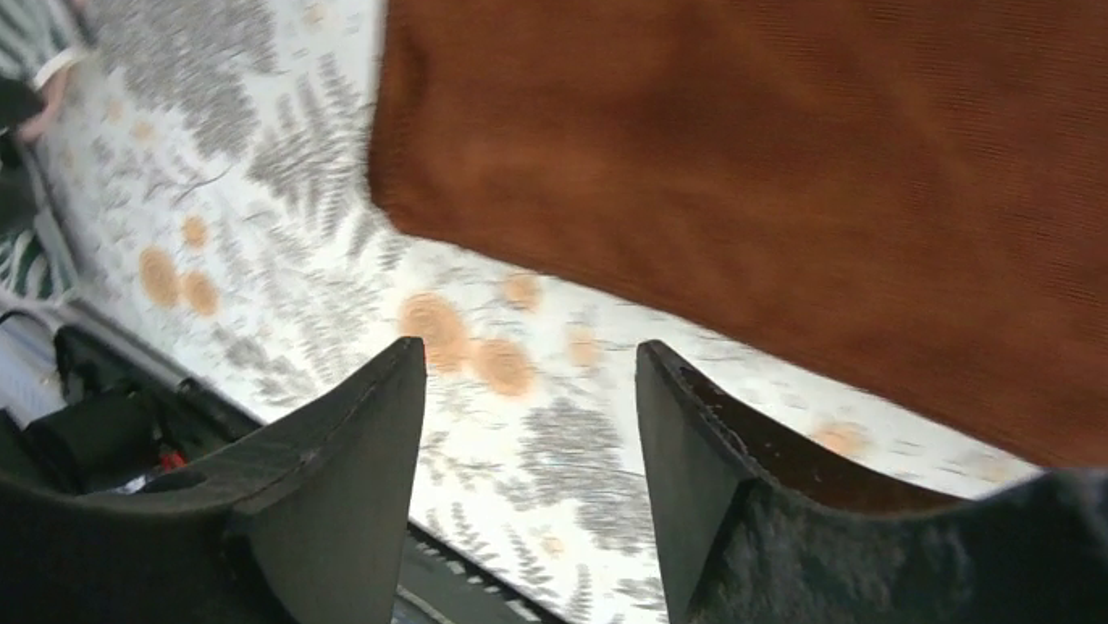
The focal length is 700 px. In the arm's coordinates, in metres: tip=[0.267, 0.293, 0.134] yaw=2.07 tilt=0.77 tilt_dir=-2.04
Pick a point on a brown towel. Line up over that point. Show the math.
Brown towel: at (819, 115)
Going straight down, the gripper lands at: (696, 238)
Offset right in the picture ~ 0.036 m
Offset up in the picture ~ 0.044 m
Picture right, in the arm's axes = (cos(yaw), sin(yaw)) = (cos(2.07), sin(2.07)) = (-0.479, 0.878)
Picture up, in the arm's axes = (-sin(yaw), cos(yaw)) = (-0.878, -0.479)
Move = offset right * picture right + offset up * picture up = 0.036 * (-0.479, 0.878) + 0.044 * (-0.878, -0.479) = (-0.056, 0.011) m
New position = tip + move = (0.267, 0.293) + (-0.056, 0.011) = (0.211, 0.304) m
Length of the move = sqrt((-0.056)**2 + 0.011**2) = 0.057 m
Already lined up (within 0.02 m)? 0.057 >= 0.02, so no
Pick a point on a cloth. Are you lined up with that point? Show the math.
Cloth: at (252, 269)
Going straight down, the gripper lands at: (696, 238)
Offset right in the picture ~ -0.254 m
Offset up in the picture ~ -0.047 m
Picture right, in the arm's axes = (cos(yaw), sin(yaw)) = (cos(2.07), sin(2.07)) = (-0.479, 0.878)
Picture up, in the arm's axes = (-sin(yaw), cos(yaw)) = (-0.878, -0.479)
Move = offset right * picture right + offset up * picture up = -0.254 * (-0.479, 0.878) + (-0.047) * (-0.878, -0.479) = (0.163, -0.200) m
New position = tip + move = (0.267, 0.293) + (0.163, -0.200) = (0.430, 0.093) m
Length of the move = sqrt(0.163**2 + (-0.200)**2) = 0.258 m
Lined up (within 0.02 m)? 0.258 >= 0.02, so no
